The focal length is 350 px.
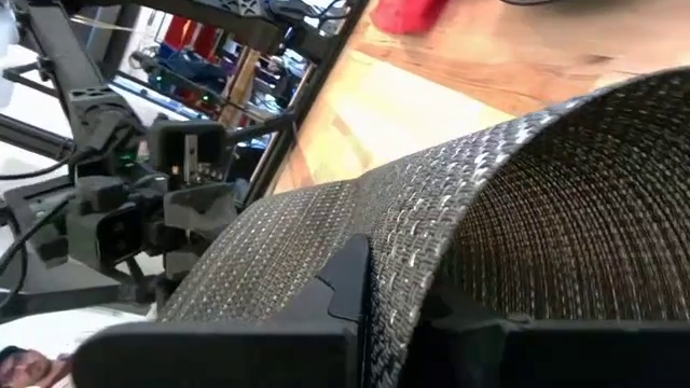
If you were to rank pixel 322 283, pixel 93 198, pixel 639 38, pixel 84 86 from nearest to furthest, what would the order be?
pixel 322 283 → pixel 639 38 → pixel 93 198 → pixel 84 86

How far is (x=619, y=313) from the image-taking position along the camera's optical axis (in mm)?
129

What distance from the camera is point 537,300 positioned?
5.60 inches

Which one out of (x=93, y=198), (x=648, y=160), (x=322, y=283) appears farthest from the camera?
(x=93, y=198)

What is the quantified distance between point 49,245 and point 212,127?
17.5 cm

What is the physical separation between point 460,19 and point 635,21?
6.63 inches

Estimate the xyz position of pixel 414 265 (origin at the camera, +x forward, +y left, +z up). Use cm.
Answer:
(6.8, -1.4, -1.4)

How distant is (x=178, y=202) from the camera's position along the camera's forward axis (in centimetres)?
28.5

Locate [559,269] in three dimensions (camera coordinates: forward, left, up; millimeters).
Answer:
(141, -87, -31)

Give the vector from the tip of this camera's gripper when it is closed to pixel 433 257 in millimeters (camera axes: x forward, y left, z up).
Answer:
(-45, -6, 7)

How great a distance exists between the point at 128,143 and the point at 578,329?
1.361ft

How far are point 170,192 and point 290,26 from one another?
1.327 ft

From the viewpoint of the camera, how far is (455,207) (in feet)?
0.223

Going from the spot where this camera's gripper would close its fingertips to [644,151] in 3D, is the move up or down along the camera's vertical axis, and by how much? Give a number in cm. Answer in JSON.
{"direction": "up", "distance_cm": 3.3}

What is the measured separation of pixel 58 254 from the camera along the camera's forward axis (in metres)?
0.309

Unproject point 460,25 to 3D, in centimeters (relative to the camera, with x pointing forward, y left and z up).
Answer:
(32.5, -10.9, 15.8)

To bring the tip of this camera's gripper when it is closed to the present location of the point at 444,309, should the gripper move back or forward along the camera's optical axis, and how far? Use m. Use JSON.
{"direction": "back", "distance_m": 0.047}

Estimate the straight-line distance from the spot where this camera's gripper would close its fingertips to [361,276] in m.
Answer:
0.034

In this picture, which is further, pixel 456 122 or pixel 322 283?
pixel 456 122

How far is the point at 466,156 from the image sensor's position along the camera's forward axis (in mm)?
81

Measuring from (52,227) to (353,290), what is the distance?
348mm

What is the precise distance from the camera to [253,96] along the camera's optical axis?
1983 millimetres

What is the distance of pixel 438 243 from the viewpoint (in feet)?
0.213

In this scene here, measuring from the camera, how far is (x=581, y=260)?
0.138m

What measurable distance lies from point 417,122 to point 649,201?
22.1 centimetres

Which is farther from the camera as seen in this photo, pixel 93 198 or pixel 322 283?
pixel 93 198

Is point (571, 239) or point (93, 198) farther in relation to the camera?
point (93, 198)
